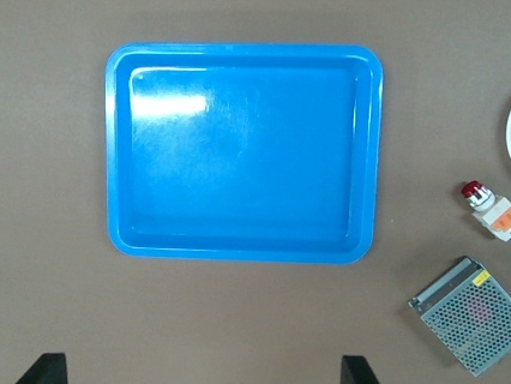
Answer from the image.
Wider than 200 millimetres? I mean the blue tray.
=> Yep.
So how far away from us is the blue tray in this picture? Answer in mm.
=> Maybe 595 millimetres.
